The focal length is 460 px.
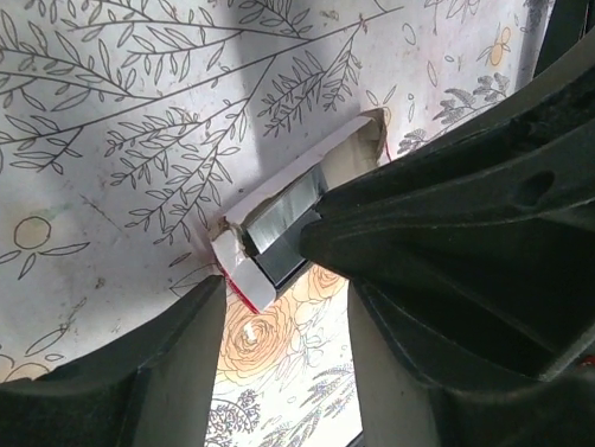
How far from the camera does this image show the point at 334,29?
0.155 meters

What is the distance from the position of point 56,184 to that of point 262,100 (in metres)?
0.065

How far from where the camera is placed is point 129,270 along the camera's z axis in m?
0.130

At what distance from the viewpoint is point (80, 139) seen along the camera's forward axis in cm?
11.1

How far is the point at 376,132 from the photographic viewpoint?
179 millimetres

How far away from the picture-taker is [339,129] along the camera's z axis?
0.170 meters

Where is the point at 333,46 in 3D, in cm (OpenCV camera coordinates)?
(1.2, -6.0, 15.7)

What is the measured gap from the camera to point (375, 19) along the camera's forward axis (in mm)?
166

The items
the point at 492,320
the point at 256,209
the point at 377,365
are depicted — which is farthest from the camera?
the point at 256,209

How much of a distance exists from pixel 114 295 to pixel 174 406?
5.2 centimetres

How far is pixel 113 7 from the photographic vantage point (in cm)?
10.8

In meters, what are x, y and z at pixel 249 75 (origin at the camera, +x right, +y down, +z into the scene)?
(-0.014, -0.044, 0.138)

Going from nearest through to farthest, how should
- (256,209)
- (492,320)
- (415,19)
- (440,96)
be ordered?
(492,320) < (256,209) < (415,19) < (440,96)

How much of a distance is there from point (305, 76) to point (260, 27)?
0.023 meters

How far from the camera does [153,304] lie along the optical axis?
13.9 cm

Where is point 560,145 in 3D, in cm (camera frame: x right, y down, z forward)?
(5.3, -1.6, 9.3)

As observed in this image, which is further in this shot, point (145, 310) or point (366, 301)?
point (145, 310)

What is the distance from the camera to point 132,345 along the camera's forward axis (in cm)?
8.8

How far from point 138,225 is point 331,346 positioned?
0.374 feet

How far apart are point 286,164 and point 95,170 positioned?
64 millimetres

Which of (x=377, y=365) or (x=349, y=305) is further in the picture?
(x=349, y=305)

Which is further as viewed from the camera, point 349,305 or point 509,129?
point 349,305

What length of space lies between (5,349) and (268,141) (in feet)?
0.307
